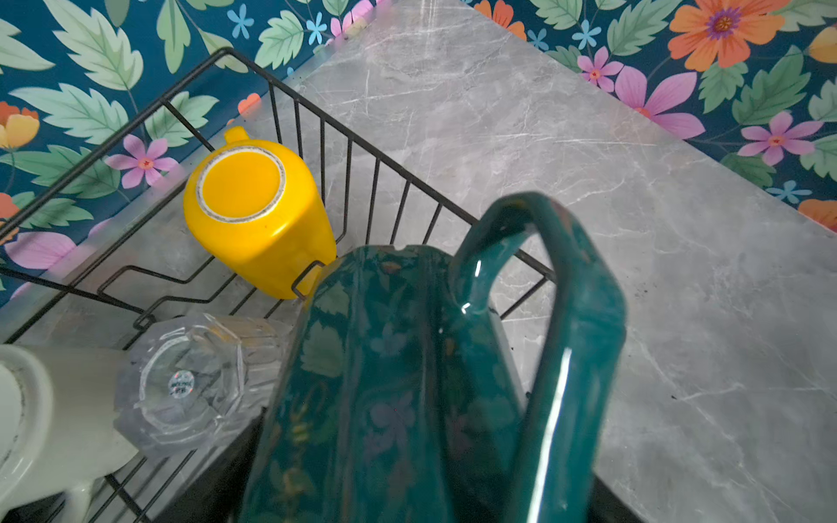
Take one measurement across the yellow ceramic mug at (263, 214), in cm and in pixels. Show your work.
True span ≈ 7.4 cm
Endpoints: (224, 263), (305, 165)
Span in pixels = sqrt((305 - 224)^2 + (263 - 165)^2) = 127 px
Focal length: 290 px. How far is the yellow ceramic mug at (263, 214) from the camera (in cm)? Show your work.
Depth = focal length * true span / span in pixels = 290 * 7.4 / 127 = 16.9 cm
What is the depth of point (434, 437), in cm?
6.2
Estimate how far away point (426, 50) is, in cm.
37.8
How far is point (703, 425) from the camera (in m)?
0.254
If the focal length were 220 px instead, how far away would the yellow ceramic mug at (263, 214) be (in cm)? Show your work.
Depth = focal length * true span / span in pixels = 220 * 7.4 / 127 = 12.8 cm
